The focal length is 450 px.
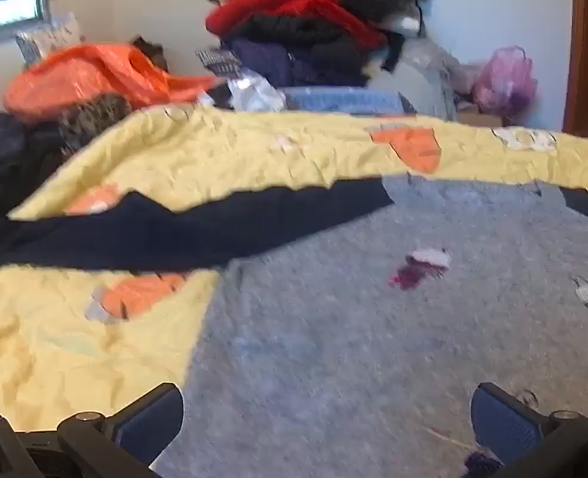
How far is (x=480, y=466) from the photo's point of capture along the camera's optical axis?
18.4cm

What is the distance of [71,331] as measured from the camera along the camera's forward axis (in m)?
0.30

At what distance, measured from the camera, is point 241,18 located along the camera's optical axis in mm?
1671

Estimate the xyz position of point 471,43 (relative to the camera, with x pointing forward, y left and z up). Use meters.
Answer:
(2.044, -0.896, 1.038)

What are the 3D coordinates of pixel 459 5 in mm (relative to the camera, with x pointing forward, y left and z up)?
(1964, -817, 1222)

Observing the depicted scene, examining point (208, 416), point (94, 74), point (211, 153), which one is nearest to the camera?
point (208, 416)

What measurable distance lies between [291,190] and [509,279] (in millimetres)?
243

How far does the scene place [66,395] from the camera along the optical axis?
248 millimetres

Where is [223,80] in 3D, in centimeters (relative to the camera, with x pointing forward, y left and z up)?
(85.7, 14.5, 32.1)

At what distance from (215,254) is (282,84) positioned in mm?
1307

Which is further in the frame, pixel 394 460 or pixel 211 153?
pixel 211 153

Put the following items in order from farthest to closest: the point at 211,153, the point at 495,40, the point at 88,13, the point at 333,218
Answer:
the point at 88,13
the point at 495,40
the point at 211,153
the point at 333,218

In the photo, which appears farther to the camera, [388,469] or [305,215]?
[305,215]

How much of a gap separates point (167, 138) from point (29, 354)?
0.43 meters

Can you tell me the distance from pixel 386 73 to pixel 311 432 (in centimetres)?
177.0

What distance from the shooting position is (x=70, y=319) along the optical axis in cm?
31.7

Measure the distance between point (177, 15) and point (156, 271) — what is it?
2570mm

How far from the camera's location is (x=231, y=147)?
0.61 metres

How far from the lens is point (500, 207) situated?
1.373 feet

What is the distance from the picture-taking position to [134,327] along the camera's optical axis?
30.5 cm

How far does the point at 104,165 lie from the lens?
574 mm

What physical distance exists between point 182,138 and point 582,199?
550 mm

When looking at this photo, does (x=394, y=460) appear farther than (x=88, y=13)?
No
